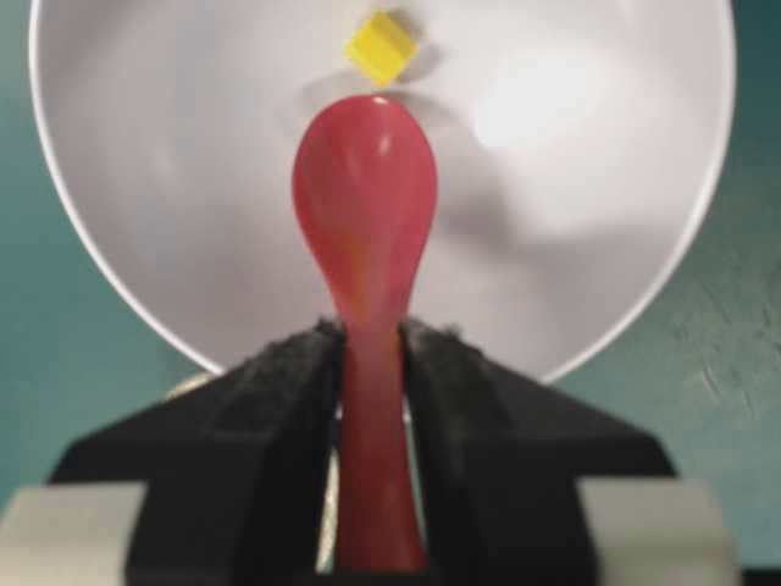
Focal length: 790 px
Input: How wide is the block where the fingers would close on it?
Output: 16 millimetres
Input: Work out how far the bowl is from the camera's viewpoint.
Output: 214 millimetres
